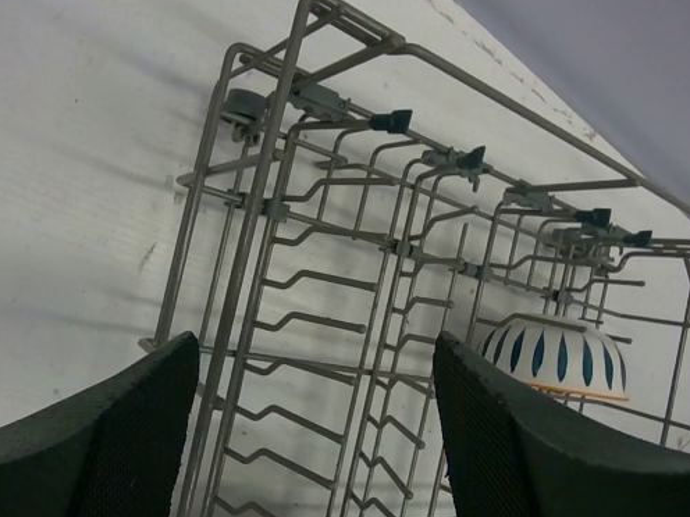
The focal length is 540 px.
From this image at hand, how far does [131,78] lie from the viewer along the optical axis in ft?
1.06

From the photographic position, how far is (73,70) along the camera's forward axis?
30.9cm

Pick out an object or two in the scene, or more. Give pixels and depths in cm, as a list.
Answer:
- teal-marked bowl (557,356): 37.8 cm

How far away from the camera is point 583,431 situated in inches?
3.62

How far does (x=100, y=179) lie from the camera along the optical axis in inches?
12.43

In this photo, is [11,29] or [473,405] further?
[11,29]

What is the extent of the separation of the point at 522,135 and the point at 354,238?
21.6 centimetres

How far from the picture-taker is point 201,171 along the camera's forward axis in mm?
320

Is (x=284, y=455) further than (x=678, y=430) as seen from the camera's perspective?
No

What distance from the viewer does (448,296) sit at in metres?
0.43

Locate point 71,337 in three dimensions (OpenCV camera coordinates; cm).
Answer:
(-15.2, 4.4, 30.8)

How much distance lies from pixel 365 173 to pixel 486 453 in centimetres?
30.2

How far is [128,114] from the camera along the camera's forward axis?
0.32 metres

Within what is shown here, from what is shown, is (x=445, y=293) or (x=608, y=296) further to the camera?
(x=608, y=296)

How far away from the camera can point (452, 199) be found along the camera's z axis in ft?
1.41

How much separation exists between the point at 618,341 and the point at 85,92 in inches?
20.90

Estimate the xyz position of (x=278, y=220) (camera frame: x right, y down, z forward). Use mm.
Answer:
(-39, -22, 332)
